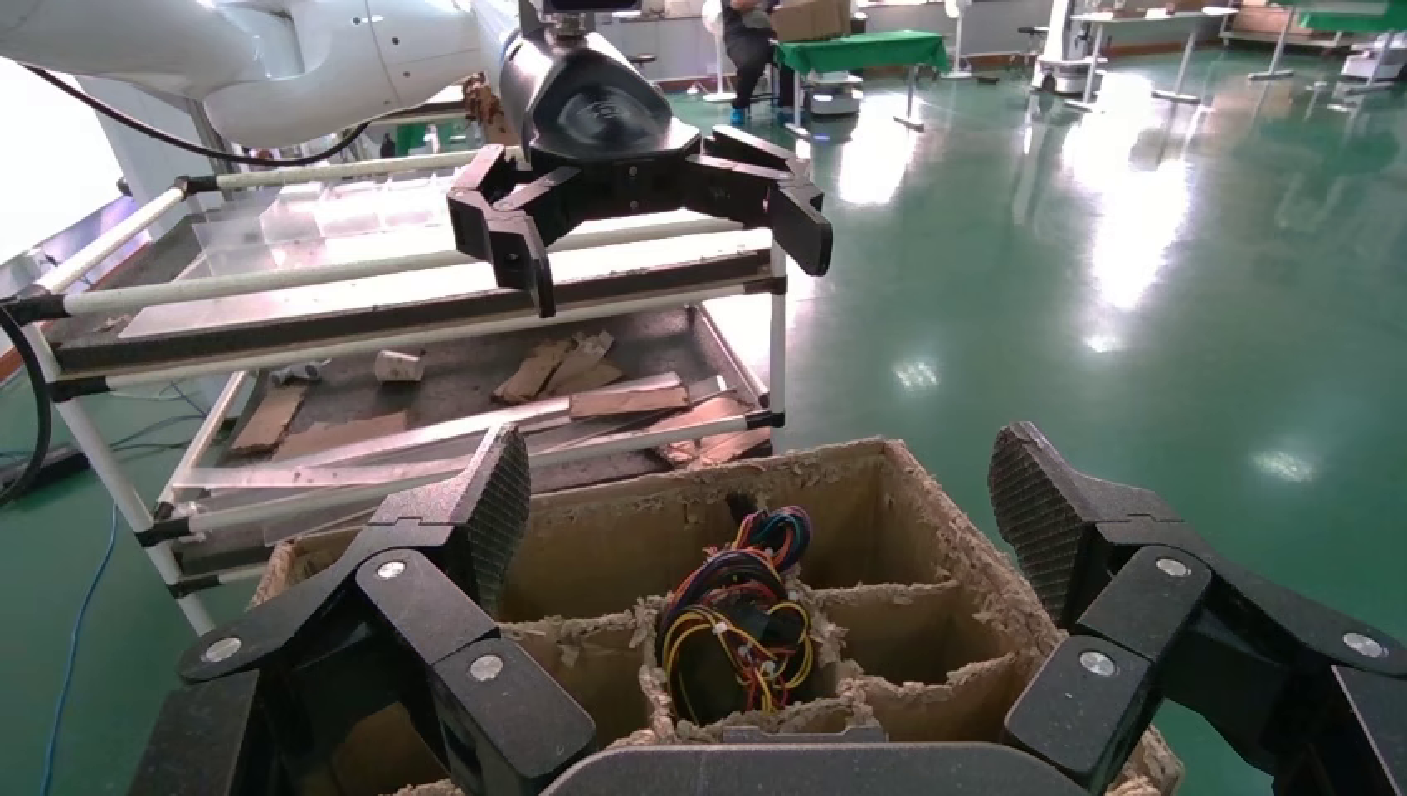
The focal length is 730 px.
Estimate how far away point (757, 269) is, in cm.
118.7
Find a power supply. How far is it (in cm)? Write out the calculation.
Position in the image: (739, 622)
Edge pixels: (655, 621), (807, 611)
Size in the image = √((807 - 655)² + (621 - 611)²) = 152 px
Actual size ≈ 8.4 cm
Depth = focal length × actual size / size in the image = 730 × 8.4 / 152 = 40.3 cm
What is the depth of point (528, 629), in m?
0.394
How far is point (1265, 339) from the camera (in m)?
2.650
